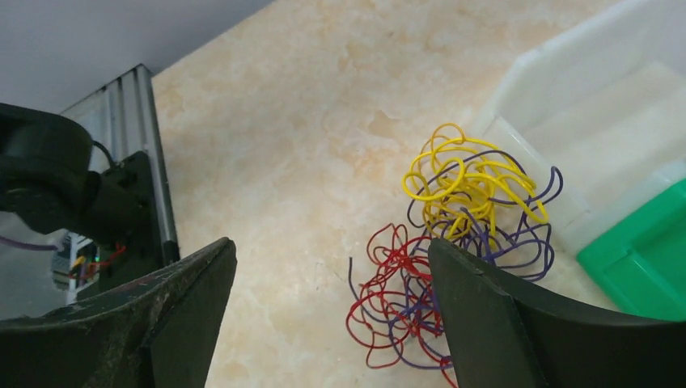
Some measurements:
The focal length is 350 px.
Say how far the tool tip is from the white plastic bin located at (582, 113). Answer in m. 0.258 m
